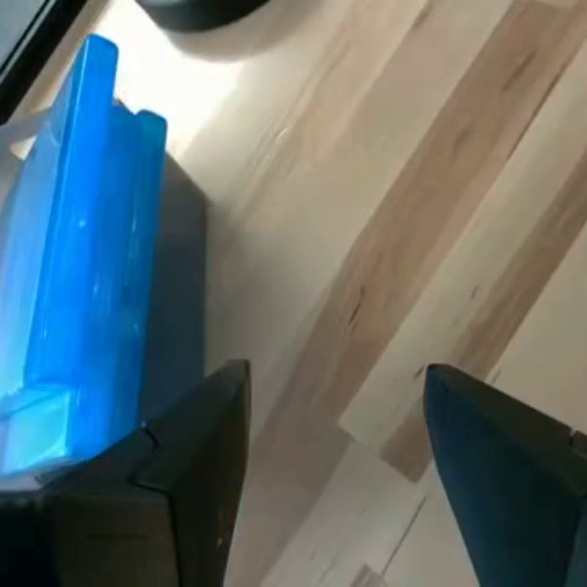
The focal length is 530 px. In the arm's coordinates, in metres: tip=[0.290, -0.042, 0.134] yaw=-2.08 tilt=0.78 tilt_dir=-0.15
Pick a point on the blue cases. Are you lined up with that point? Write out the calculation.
Blue cases: at (75, 302)
Going straight down, the gripper lands at: (430, 449)
Offset right in the image ≈ -0.104 m
Offset up in the image ≈ 0.045 m
Image right, in the arm's axes = (cos(yaw), sin(yaw)) = (cos(-2.08), sin(-2.08)) = (-0.487, -0.873)
Image up, in the arm's axes = (-sin(yaw), cos(yaw)) = (0.873, -0.487)
Move = offset right * image right + offset up * image up = -0.104 * (-0.487, -0.873) + 0.045 * (0.873, -0.487) = (0.090, 0.069) m
Target = tip + move = (0.290, -0.042) + (0.090, 0.069) = (0.380, 0.027) m
Length of the move = sqrt(0.090^2 + 0.069^2) = 0.113 m
Lined up (within 0.02 m)? 0.113 >= 0.02, so no
